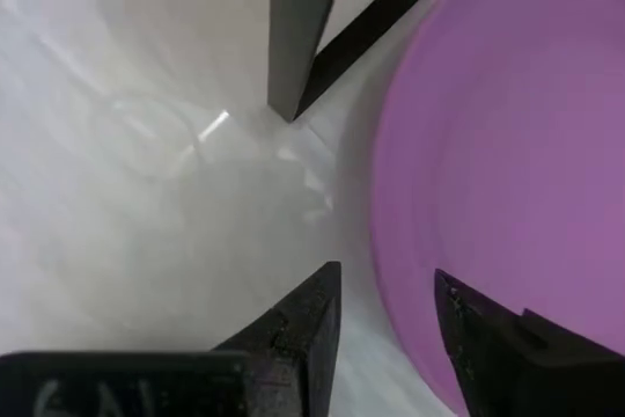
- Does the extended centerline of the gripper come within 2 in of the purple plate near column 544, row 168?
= no
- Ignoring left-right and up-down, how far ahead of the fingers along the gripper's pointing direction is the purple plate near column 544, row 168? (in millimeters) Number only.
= 67
